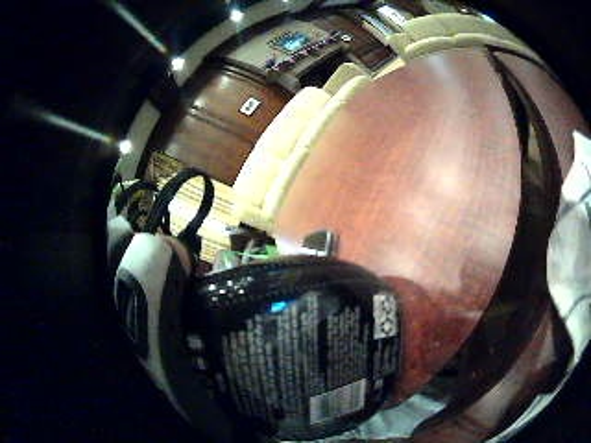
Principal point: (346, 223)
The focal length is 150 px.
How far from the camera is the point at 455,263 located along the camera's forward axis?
0.242ft

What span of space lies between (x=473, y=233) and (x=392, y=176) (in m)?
0.100

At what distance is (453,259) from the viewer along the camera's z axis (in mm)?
76

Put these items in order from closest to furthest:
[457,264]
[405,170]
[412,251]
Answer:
[457,264], [412,251], [405,170]

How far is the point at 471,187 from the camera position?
0.264 ft

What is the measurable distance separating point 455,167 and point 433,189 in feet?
0.091

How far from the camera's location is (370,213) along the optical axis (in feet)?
0.498

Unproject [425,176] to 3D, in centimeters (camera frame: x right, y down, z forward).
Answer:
(6.8, -4.1, 11.6)

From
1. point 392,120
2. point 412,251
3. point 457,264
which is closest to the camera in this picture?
point 457,264

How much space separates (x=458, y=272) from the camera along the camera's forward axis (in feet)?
0.228

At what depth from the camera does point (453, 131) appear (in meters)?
0.105

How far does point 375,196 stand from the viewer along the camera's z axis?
0.509 feet

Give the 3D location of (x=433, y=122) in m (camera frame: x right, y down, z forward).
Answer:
(0.099, -0.116, 0.129)

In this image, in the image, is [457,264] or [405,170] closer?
[457,264]

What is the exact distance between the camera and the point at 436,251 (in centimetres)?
8.6

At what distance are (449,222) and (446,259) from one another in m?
0.025

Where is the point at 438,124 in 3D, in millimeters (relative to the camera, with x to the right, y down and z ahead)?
(100, -108, 121)

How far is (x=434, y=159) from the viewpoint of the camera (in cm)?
11.3

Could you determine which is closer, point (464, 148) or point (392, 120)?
point (464, 148)

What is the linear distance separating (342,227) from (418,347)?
14.1 centimetres

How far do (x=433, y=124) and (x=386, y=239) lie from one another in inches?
5.51

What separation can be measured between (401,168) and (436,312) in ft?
0.433
